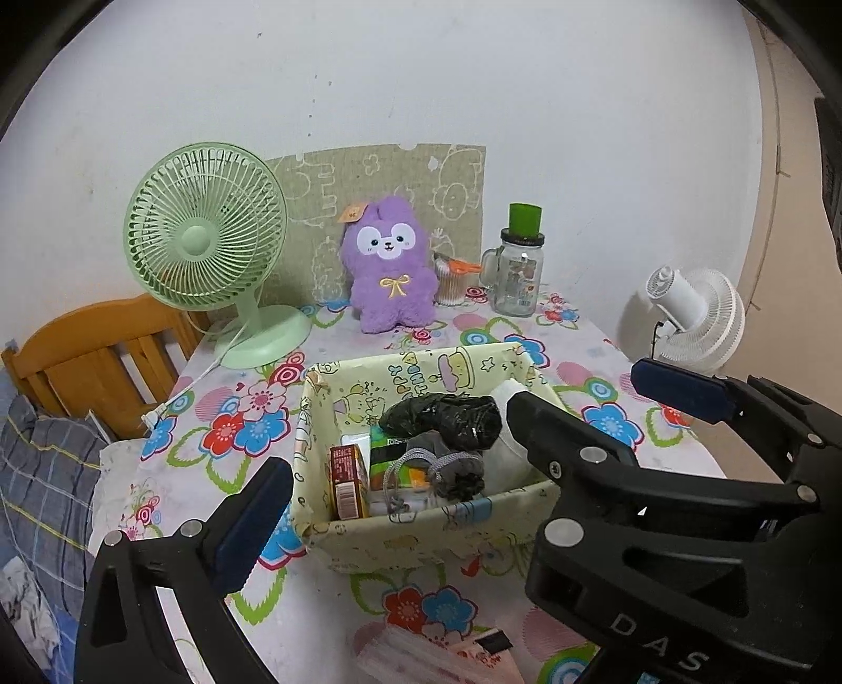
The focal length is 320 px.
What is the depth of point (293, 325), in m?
0.484
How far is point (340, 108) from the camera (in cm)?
38.6
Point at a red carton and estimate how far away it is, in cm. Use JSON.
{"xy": [348, 479], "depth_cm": 22.3}
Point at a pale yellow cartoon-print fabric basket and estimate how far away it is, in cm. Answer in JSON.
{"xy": [421, 363], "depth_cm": 28.4}
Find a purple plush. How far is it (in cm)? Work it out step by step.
Location: (390, 269)
Opposite edges: (349, 273), (428, 256)
Span in the image = sqrt((428 - 349)^2 + (273 - 256)^2) = 81 px
True span: about 12.6 cm
Distance from the camera = focal length * true span / span in the image = 320 * 12.6 / 81 = 49.8 cm
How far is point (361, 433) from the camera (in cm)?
31.5
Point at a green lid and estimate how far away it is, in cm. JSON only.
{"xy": [525, 221], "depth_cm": 44.2}
